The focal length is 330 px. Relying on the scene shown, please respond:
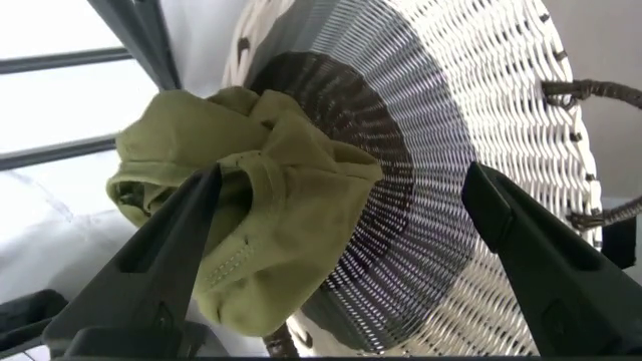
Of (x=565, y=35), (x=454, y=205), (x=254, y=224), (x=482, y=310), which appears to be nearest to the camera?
(x=254, y=224)

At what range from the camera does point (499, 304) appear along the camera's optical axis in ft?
1.266

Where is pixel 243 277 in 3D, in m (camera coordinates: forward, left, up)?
(0.139, 0.033, -0.042)

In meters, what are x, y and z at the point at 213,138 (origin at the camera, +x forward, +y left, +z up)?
(0.164, 0.054, 0.020)

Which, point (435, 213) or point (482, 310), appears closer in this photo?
point (482, 310)

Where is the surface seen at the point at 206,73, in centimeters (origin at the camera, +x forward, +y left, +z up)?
(61.1, 21.5, 19.9)

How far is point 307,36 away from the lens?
0.456 m

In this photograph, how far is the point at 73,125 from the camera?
0.550 metres

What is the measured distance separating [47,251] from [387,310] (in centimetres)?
58.8

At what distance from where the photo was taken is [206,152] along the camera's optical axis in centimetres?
16.4

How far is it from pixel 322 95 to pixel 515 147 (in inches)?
13.01

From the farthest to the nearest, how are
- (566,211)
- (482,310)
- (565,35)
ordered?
(565,35) → (482,310) → (566,211)

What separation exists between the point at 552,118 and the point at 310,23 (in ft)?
0.973

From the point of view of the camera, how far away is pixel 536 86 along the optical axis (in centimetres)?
30.9

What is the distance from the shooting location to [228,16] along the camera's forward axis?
0.617 metres

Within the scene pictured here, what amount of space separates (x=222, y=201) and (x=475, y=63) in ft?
1.089

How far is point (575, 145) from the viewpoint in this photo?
30.0 cm

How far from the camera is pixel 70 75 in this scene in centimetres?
53.9

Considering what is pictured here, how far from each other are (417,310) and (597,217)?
0.256 meters

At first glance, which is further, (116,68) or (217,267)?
(116,68)

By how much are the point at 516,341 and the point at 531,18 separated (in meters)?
0.326

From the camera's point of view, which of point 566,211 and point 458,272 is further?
point 458,272

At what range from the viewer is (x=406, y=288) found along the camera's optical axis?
507mm
